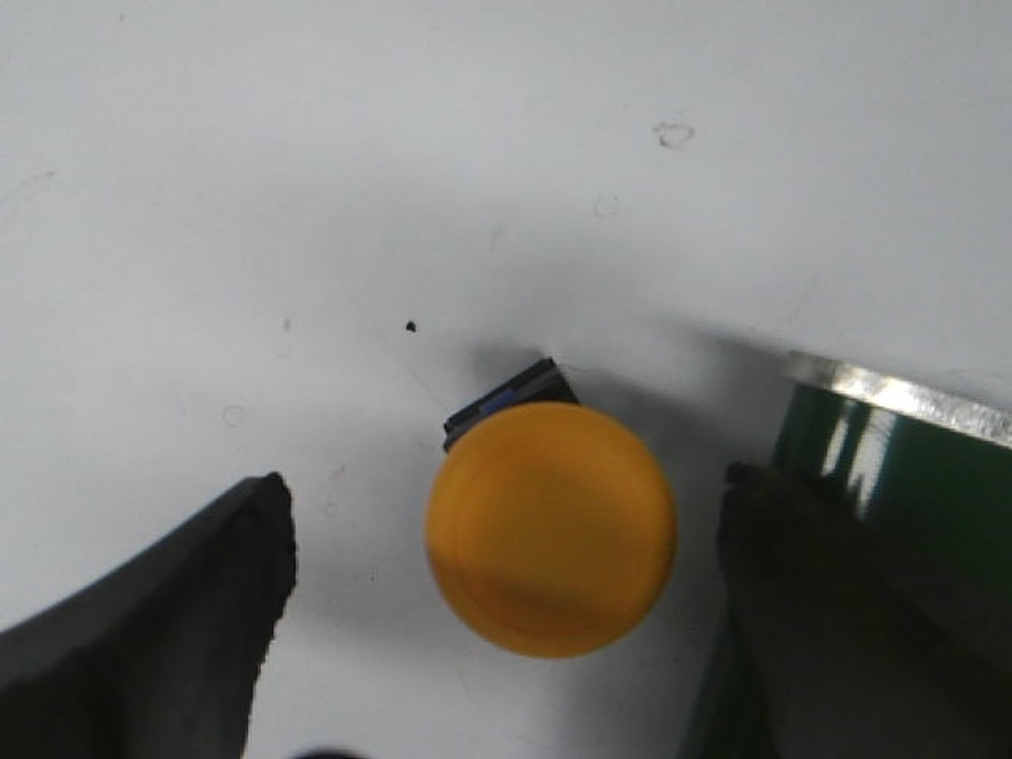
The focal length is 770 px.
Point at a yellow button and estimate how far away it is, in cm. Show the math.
Location: (554, 530)
Edge pixels: (551, 404), (551, 655)
Span in the image = 655 − 404 = 251 px
Physical span ≈ 3.8 cm
Distance = focal length × physical span ÷ span in the image = 770 × 3.8 ÷ 251 = 11.7 cm
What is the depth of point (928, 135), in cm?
18.9
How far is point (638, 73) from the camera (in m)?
0.190
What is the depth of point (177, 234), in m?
0.192
